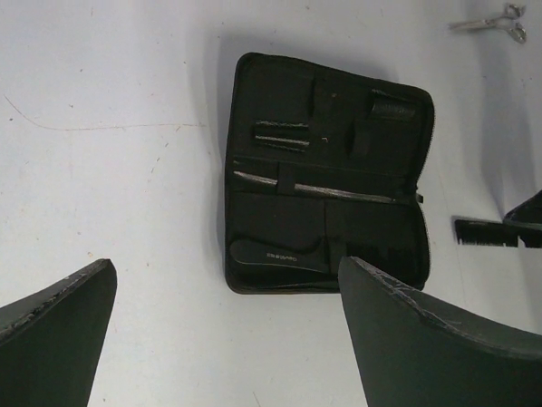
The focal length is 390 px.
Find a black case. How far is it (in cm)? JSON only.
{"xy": [330, 133], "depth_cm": 37.6}
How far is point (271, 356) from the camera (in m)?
0.339
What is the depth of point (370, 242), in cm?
38.4
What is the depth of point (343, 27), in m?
0.435
